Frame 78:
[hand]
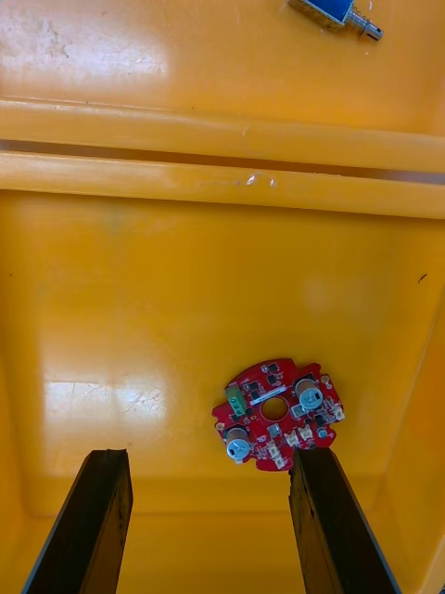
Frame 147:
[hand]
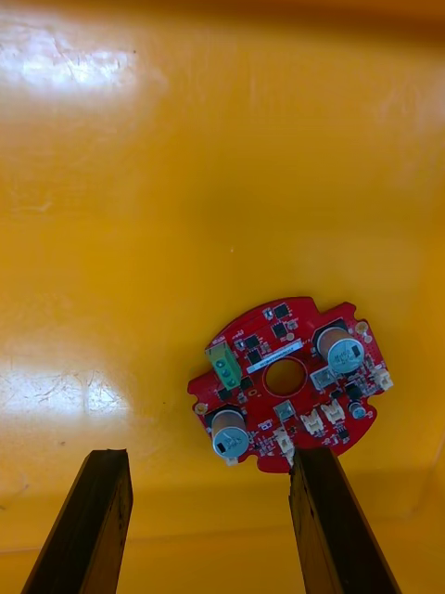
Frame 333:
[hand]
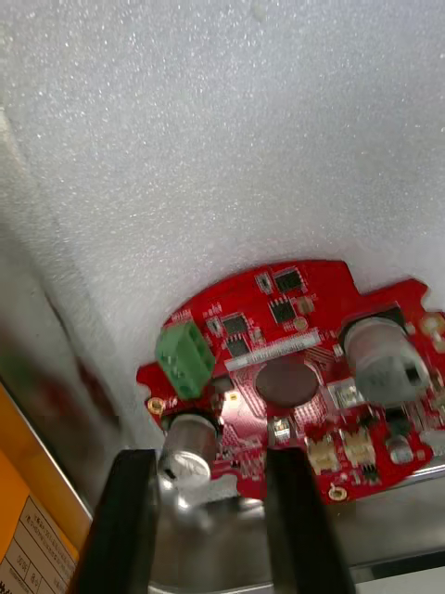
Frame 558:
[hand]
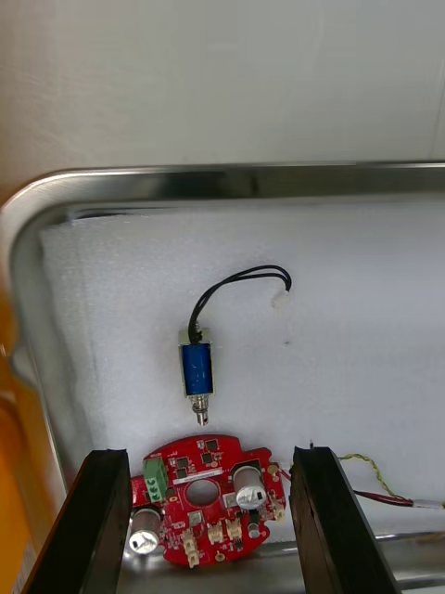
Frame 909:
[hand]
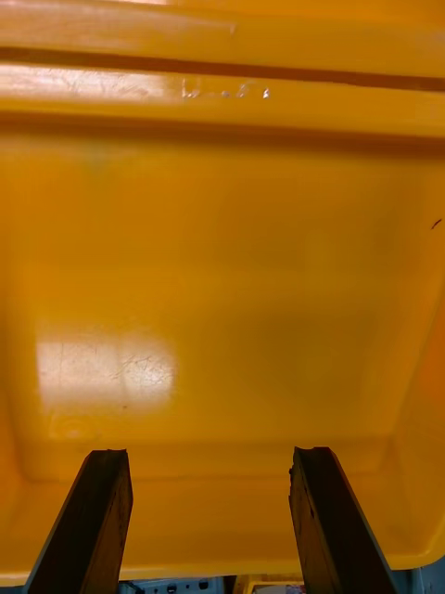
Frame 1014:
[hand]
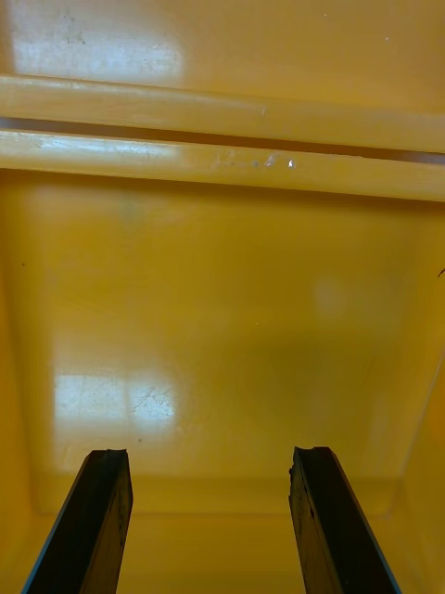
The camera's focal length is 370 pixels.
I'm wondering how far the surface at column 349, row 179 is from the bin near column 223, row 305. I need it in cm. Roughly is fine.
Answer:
About 11 cm.
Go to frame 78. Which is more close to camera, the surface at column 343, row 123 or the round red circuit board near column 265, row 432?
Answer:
The surface at column 343, row 123.
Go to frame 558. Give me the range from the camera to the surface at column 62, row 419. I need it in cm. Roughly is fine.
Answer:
About 17 cm.
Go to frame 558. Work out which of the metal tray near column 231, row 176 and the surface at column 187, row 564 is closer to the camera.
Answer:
The metal tray near column 231, row 176.
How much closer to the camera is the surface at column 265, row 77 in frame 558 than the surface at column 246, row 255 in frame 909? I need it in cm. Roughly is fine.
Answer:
8 cm.
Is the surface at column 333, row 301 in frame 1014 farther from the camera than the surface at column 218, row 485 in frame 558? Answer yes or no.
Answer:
Yes.
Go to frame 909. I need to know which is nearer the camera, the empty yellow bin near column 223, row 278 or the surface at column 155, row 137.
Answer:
The surface at column 155, row 137.
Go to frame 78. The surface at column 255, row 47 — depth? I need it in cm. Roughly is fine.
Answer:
About 19 cm.
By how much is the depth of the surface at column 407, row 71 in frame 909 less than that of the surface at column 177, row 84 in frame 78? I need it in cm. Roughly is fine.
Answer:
6 cm.
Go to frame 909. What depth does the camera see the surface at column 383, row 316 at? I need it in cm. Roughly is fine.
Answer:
About 25 cm.
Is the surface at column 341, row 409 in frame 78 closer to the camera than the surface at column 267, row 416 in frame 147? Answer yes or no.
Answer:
No.
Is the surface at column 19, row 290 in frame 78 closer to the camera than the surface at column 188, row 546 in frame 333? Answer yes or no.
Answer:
No.
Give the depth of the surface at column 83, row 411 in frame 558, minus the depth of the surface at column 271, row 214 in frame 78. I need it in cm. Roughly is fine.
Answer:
-3 cm.
